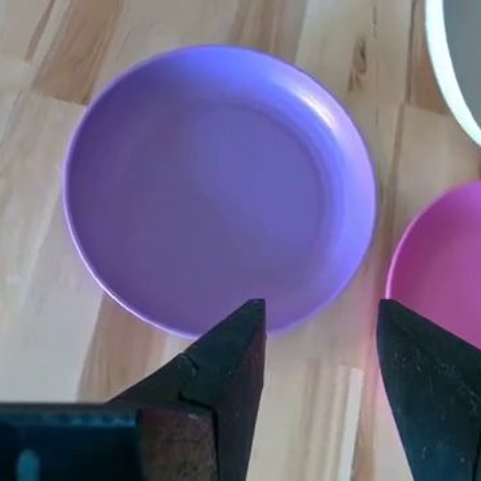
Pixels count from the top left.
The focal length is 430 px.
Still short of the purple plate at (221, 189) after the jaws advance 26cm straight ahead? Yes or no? No.
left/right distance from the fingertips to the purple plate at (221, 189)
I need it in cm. left 5.7
